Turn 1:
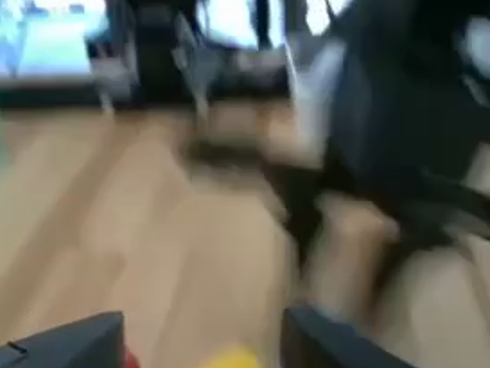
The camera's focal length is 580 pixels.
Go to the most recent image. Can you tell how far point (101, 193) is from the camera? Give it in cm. 49.1 cm
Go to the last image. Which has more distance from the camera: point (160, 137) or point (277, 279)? point (160, 137)
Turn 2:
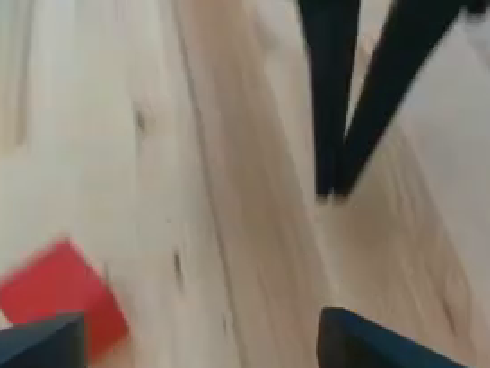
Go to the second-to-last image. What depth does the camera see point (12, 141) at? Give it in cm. 61.5 cm
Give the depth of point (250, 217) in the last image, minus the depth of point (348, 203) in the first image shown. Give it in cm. -5.5 cm
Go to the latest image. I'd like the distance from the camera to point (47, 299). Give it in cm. 16.9 cm
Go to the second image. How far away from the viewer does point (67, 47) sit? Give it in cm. 29.3 cm
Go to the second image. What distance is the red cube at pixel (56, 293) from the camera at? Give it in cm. 17.0 cm
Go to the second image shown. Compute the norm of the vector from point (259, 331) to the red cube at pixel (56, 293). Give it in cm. 6.8 cm
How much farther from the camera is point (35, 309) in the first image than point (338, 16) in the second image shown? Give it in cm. 17.5 cm
